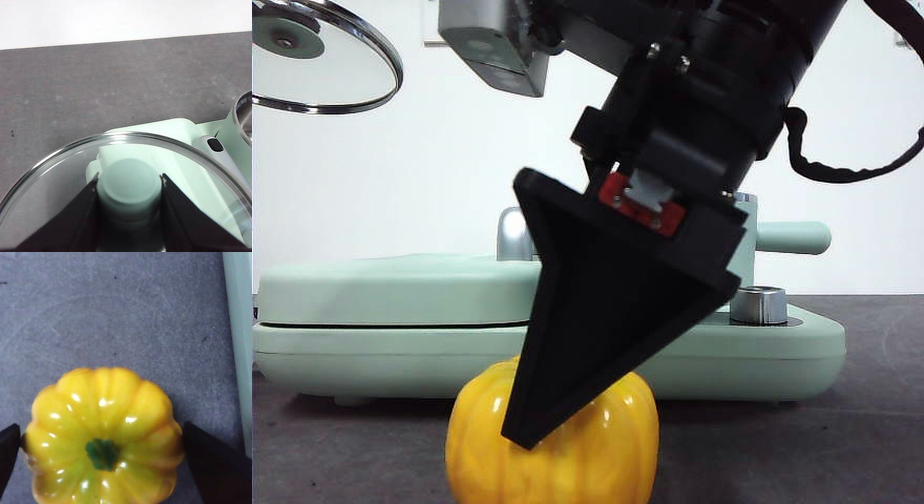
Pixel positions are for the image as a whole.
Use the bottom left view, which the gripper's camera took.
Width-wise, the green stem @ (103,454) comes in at 1.2 cm.
